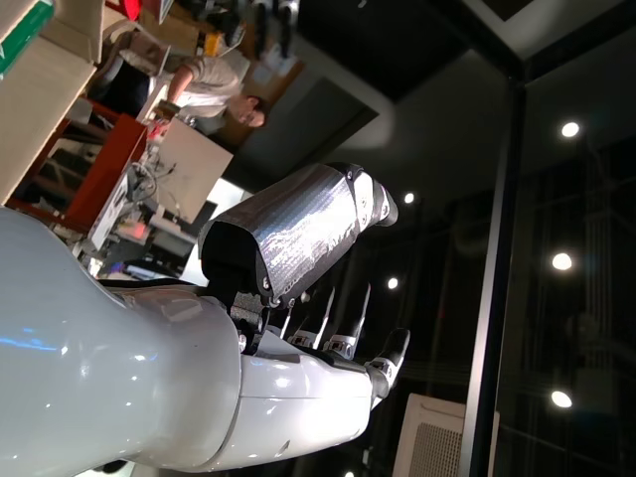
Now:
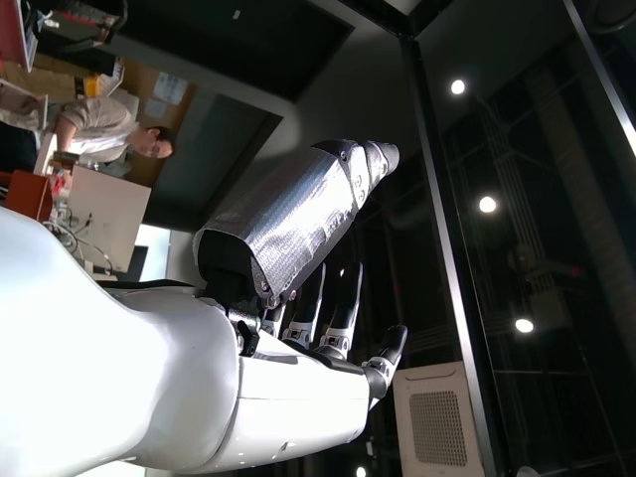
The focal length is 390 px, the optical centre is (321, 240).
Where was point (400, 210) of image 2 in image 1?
[469, 237]
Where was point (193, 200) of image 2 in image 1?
[272, 169]
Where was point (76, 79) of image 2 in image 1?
[200, 33]
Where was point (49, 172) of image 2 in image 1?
[151, 117]
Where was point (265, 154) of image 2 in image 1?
[349, 145]
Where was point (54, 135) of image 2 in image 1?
[166, 83]
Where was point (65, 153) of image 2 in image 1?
[169, 103]
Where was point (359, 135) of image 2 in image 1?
[446, 152]
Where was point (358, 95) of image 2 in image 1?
[460, 111]
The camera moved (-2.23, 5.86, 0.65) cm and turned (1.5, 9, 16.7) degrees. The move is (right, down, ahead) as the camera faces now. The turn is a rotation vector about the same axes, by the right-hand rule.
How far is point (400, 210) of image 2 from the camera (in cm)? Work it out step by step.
Match in image 1: (469, 237)
Lens distortion: small
With the camera's turn undone = (469, 237) rotated by (-1.5, -9, -16.7) degrees = (398, 215)
Shift in y = 215 - 210 = 5 px, too small to triangulate
Depth ≈ 435.4 cm
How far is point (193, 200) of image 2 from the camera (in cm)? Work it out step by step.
Match in image 1: (272, 169)
Lens distortion: small
With the camera's turn undone = (272, 169) rotated by (-1.5, -9, -16.7) degrees = (191, 204)
Shift in y = 204 - 200 = 4 px, too small to triangulate
Depth ≈ 541.9 cm
